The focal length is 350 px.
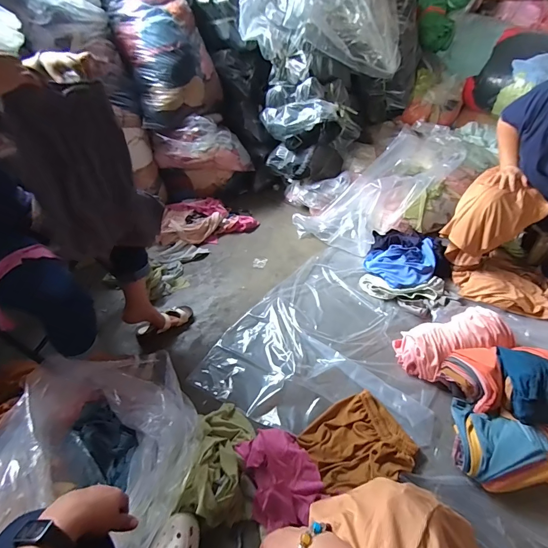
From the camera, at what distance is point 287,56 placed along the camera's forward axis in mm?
1804

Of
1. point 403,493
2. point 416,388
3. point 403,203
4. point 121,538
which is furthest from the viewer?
point 403,203

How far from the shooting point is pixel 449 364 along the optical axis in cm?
106.2

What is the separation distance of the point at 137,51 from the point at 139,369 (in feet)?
5.13

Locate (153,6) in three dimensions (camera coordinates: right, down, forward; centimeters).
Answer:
(-59.8, -132.8, 172.5)

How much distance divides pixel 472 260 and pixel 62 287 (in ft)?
4.79

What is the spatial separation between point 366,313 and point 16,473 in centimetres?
113.6

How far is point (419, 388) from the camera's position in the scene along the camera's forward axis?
3.650 feet

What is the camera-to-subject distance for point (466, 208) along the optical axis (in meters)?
1.34

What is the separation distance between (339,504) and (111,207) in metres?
0.84

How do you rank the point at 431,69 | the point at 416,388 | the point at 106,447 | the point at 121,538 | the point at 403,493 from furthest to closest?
1. the point at 431,69
2. the point at 416,388
3. the point at 106,447
4. the point at 121,538
5. the point at 403,493

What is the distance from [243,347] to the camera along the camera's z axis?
4.156ft

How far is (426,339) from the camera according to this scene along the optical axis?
3.650 ft

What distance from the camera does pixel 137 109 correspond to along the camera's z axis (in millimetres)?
1775

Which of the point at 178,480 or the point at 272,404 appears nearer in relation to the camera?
the point at 178,480

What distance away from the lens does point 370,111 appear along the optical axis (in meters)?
2.27

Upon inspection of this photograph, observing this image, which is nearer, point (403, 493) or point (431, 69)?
point (403, 493)

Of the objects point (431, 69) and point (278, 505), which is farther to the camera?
point (431, 69)

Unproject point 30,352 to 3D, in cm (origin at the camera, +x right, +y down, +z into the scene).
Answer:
(-76.2, 24.6, 108.9)

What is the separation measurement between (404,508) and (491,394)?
2.068ft

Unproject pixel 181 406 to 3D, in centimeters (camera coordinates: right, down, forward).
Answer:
(-24.8, 35.6, 93.5)

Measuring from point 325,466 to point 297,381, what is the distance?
0.28 meters

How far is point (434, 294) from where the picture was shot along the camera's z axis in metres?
1.34
